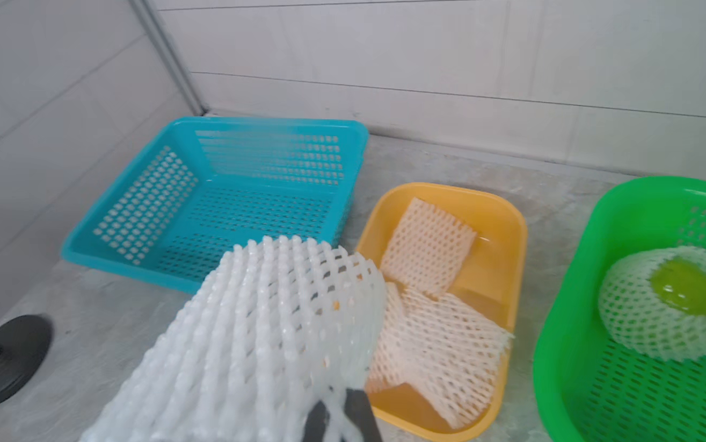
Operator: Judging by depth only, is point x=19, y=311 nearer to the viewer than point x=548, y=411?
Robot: No
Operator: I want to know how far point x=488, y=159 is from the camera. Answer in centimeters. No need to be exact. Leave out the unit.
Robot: 54
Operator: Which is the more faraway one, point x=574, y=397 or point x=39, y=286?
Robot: point x=39, y=286
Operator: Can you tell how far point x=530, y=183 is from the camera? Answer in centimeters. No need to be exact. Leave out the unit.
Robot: 49
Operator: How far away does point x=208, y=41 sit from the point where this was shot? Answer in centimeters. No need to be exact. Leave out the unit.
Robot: 66
